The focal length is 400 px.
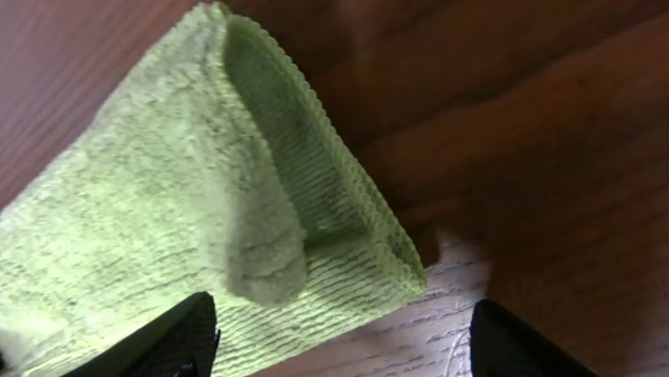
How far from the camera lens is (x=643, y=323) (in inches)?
3.38

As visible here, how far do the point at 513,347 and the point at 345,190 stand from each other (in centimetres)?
5.3

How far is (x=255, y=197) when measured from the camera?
10.6 cm

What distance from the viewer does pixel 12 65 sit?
0.661 feet

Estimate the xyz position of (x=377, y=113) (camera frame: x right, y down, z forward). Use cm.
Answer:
(1.2, -2.1, 10.9)

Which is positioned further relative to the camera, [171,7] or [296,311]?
[171,7]

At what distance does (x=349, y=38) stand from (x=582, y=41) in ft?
0.19

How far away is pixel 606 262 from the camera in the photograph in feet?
0.29

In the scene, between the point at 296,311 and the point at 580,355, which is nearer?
the point at 580,355

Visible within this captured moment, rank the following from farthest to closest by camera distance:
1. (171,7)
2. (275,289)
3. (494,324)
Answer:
(171,7)
(275,289)
(494,324)

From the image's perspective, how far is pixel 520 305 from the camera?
9.8 cm

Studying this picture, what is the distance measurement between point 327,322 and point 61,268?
11.5 cm

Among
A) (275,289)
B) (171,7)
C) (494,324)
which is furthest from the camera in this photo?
(171,7)

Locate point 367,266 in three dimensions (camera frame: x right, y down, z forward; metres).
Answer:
(0.009, 0.020, 0.104)

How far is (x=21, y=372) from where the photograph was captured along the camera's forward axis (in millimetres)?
212

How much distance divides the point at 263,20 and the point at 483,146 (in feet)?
0.25

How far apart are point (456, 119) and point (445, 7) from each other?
28 mm

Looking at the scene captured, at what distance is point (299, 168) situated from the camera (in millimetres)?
110

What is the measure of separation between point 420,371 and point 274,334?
0.150ft

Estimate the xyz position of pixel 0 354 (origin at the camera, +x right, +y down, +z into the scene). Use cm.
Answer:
(-18.3, 9.1, 22.2)

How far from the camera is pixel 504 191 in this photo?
9.6 cm

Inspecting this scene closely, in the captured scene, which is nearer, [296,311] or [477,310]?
[477,310]

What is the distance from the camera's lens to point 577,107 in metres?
0.09
